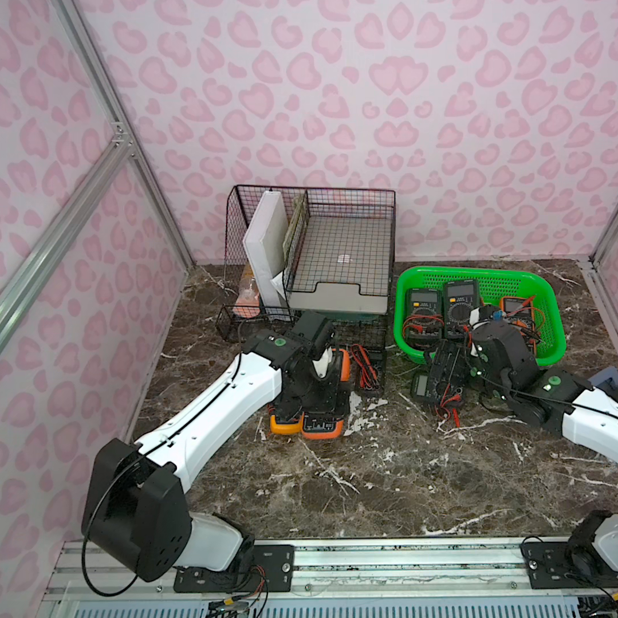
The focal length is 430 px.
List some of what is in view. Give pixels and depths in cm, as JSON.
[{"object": "black multimeter by rack", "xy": [368, 371], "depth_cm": 95.3}, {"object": "grey tray on rack", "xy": [339, 266], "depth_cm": 105.3}, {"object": "black wire mesh rack", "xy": [321, 261], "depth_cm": 107.3}]
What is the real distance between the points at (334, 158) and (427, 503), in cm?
78.3
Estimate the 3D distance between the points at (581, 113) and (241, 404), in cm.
92.8
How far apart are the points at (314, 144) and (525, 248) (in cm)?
67.2
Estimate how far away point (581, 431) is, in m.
0.53
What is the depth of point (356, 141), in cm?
100.0
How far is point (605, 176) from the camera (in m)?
1.07
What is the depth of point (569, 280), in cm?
118.6
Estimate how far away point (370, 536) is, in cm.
78.5
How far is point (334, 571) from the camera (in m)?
0.76
